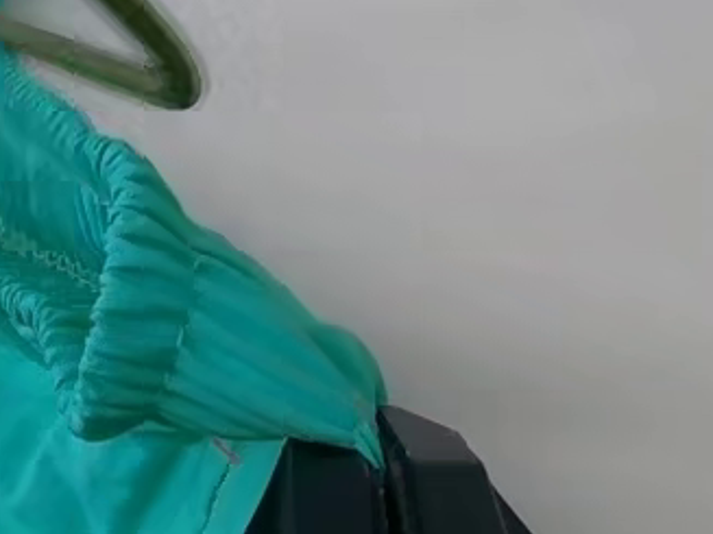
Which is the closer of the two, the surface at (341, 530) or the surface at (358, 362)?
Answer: the surface at (341, 530)
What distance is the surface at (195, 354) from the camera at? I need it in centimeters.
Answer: It's roughly 8.4cm from the lens.
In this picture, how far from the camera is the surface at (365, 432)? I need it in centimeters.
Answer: Maybe 8.1cm.
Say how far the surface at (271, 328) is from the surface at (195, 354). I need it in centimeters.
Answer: Close to 0.8cm.
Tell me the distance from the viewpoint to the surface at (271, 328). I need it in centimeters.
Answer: Maybe 8.5cm.
